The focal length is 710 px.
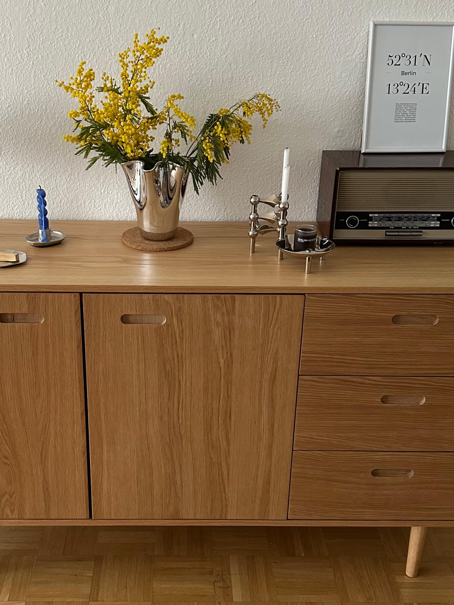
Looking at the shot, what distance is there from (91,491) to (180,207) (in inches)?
30.2

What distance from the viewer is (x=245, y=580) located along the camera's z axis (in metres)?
1.93

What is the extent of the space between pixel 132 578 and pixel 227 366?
702 mm

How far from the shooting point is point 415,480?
1796mm

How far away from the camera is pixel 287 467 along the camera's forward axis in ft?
5.78

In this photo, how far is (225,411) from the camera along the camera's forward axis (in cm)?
169

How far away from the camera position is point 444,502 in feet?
5.99

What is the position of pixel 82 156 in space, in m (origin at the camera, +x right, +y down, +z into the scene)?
(-0.38, -0.38, 1.86)

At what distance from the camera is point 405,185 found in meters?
1.75

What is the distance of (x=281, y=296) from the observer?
1.57m

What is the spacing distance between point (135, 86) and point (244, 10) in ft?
1.17

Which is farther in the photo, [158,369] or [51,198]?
[51,198]

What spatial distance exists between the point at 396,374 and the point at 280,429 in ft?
0.98

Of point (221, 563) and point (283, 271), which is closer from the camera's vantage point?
point (283, 271)

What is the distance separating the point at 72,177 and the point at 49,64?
0.29 meters

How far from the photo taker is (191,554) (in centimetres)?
200

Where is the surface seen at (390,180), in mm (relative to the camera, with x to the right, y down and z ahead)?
(390, -294, 1738)

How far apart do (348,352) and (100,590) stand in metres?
0.92

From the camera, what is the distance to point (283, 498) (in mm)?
1797

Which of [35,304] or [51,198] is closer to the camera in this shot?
[35,304]

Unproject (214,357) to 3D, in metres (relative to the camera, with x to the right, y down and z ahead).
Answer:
(-0.03, 0.13, 1.63)
